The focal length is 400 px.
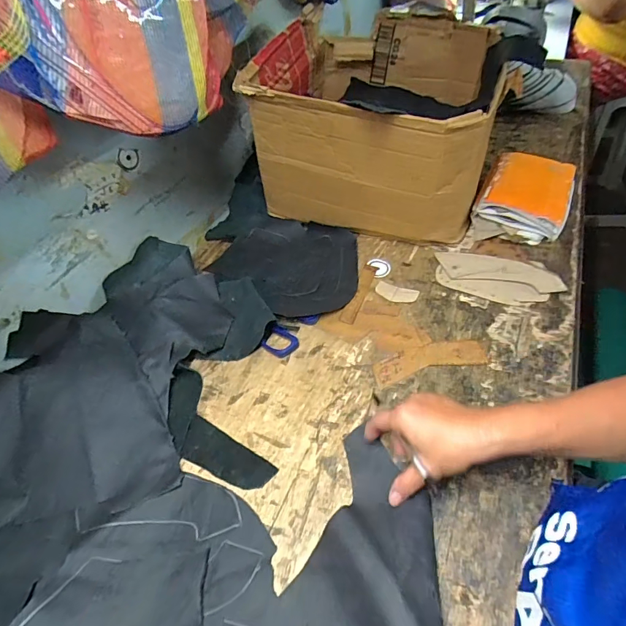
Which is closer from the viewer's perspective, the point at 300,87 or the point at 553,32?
the point at 300,87

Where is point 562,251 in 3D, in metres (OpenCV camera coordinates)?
(0.391, -0.097, 0.594)

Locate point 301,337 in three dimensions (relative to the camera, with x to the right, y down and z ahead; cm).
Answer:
(-1.4, 3.3, 56.3)

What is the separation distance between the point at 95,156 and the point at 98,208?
0.229 feet

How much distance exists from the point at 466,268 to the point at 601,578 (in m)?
0.44

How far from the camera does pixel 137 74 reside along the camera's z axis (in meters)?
0.40

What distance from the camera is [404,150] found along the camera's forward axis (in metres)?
0.51

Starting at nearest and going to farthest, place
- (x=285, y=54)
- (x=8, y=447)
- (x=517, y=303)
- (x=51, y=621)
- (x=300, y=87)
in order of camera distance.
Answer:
(x=51, y=621), (x=8, y=447), (x=517, y=303), (x=285, y=54), (x=300, y=87)

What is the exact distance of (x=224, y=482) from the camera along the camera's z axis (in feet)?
1.46

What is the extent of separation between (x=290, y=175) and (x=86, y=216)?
0.29 metres

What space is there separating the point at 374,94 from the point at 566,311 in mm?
517

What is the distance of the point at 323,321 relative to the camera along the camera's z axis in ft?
1.89

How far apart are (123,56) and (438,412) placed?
0.45m

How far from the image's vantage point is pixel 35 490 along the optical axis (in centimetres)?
45.7

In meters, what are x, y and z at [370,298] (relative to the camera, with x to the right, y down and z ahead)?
(0.087, -0.022, 0.590)

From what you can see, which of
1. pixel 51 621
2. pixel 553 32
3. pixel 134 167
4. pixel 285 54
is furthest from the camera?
pixel 553 32

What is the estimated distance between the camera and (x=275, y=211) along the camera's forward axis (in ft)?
2.33

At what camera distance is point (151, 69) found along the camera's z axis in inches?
16.23

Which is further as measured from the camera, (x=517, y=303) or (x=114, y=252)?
(x=114, y=252)

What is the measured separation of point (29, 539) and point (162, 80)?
0.48m

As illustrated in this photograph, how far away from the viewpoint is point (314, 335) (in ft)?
1.84

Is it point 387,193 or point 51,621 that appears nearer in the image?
point 51,621

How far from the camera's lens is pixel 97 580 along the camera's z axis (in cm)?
38.9
